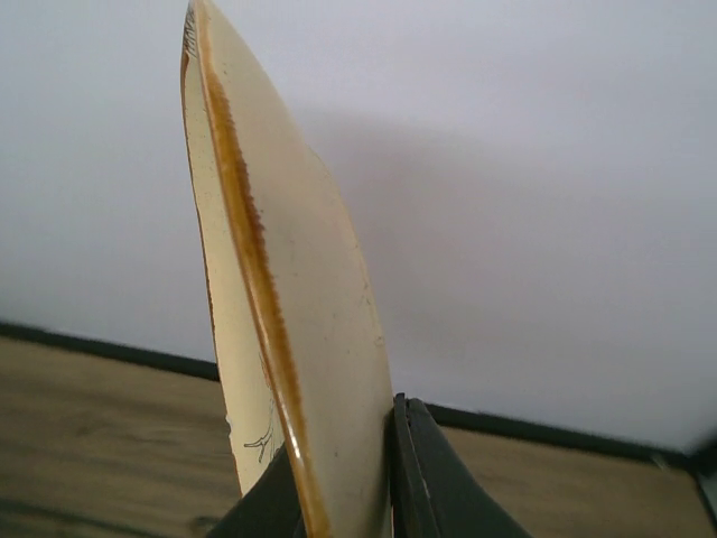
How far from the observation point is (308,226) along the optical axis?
0.078 metres

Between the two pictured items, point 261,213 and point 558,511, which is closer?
point 261,213

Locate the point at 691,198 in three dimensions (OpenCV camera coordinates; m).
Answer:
(0.276, -0.058, 0.355)

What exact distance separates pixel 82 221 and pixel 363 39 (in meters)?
0.345

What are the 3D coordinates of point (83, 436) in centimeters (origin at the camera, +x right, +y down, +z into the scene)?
(-30.4, 18.7, 48.2)

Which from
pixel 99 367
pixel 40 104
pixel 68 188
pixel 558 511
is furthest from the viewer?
pixel 99 367

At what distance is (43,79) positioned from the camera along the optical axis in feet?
1.170

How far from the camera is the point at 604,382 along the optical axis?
20.38 inches

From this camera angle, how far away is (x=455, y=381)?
1.803 ft

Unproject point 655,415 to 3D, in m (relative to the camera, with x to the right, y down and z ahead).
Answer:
(0.377, 0.184, 0.544)

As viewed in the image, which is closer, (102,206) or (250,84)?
(250,84)

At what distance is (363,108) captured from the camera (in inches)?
13.43

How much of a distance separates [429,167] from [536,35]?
4.73 inches

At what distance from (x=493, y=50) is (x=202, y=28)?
28.7 centimetres

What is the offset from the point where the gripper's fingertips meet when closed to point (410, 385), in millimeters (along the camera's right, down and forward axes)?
(69, 116, 471)

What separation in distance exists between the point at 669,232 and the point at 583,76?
0.169m

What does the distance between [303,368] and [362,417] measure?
23 millimetres

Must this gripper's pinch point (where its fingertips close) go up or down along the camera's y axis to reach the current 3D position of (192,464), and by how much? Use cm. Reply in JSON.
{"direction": "down", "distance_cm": 18.0}

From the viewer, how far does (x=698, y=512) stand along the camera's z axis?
0.510 meters

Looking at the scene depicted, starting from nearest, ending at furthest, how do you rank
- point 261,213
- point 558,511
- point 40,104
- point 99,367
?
1. point 261,213
2. point 40,104
3. point 558,511
4. point 99,367

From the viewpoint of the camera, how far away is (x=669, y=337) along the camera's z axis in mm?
458

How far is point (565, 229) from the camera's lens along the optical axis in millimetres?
389

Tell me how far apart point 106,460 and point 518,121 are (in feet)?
1.721

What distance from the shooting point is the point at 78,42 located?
333 mm

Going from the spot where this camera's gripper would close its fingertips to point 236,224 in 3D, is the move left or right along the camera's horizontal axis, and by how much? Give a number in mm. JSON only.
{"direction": "left", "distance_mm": 18}

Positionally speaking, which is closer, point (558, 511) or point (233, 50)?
point (233, 50)

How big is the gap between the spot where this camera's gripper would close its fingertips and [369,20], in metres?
0.291
